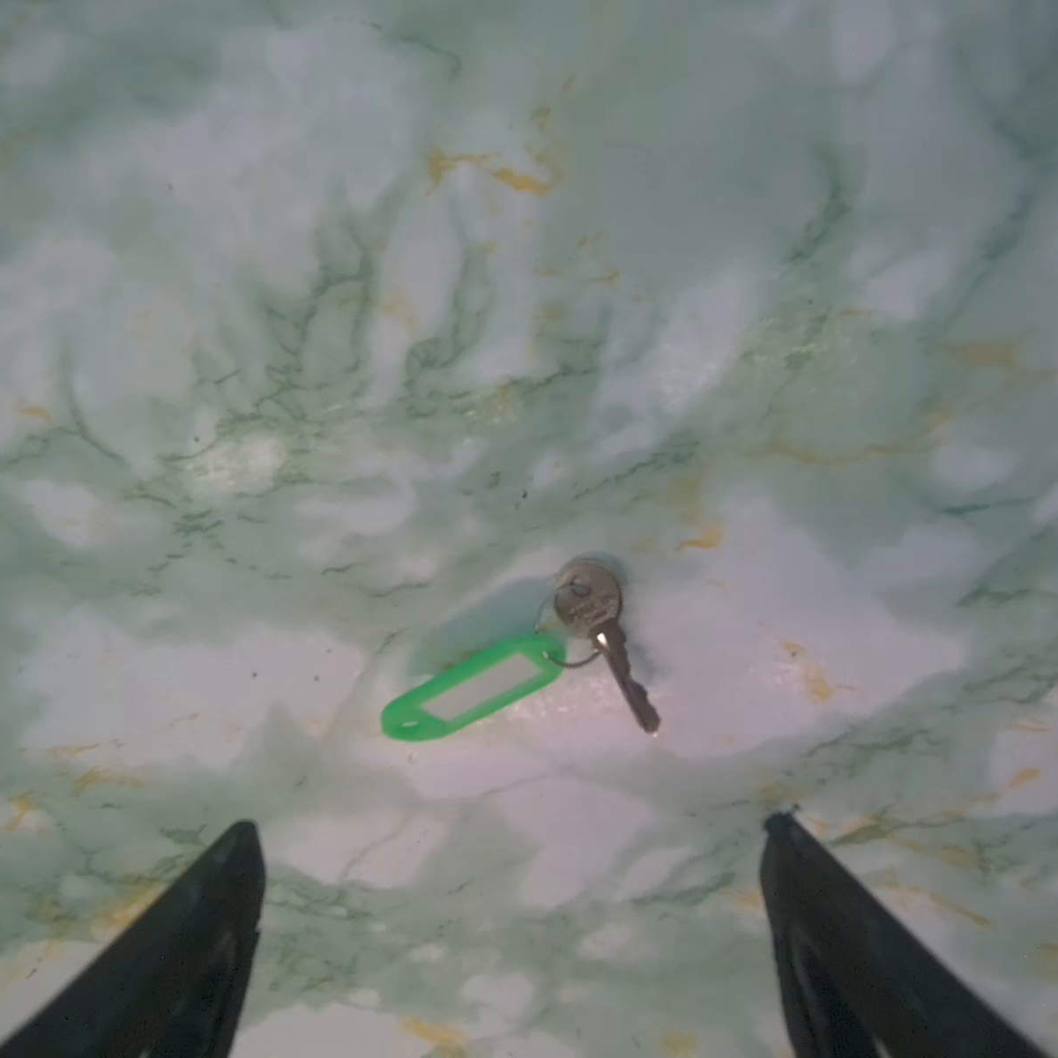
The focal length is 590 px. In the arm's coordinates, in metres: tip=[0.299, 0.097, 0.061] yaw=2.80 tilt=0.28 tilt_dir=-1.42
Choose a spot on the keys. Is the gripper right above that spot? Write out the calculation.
Keys: pixel (471, 689)
Going straight down, the gripper lands at: (528, 690)
Offset right in the picture ≈ -0.015 m
Offset up in the picture ≈ -0.001 m
Picture right, in the arm's axes = (cos(yaw), sin(yaw)) = (cos(2.80), sin(2.80)) = (-0.942, 0.335)
Picture up, in the arm's axes = (-sin(yaw), cos(yaw)) = (-0.335, -0.942)
Move = offset right × picture right + offset up × picture up = -0.015 × (-0.942, 0.335) + (-0.001) × (-0.335, -0.942) = (0.014, -0.004) m
New position = tip + move = (0.299, 0.097) + (0.014, -0.004) = (0.313, 0.093) m
Distance to move = √(0.014² + (-0.004)²) = 0.015 m
Lined up (within 0.02 m)? 0.015 < 0.02, so yes
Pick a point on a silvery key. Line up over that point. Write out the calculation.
Silvery key: pixel (597, 609)
Going straight down, the gripper lands at: (528, 690)
Offset right in the picture ≈ 0.016 m
Offset up in the picture ≈ 0.022 m
Picture right, in the arm's axes = (cos(yaw), sin(yaw)) = (cos(2.80), sin(2.80)) = (-0.942, 0.335)
Picture up, in the arm's axes = (-sin(yaw), cos(yaw)) = (-0.335, -0.942)
Move = offset right × picture right + offset up × picture up = 0.016 × (-0.942, 0.335) + 0.022 × (-0.335, -0.942) = (-0.022, -0.015) m
New position = tip + move = (0.299, 0.097) + (-0.022, -0.015) = (0.277, 0.082) m
Distance to move = √((-0.022)² + (-0.015)²) = 0.027 m
Lined up already (within 0.02 m)? 0.027 ≥ 0.02, so no
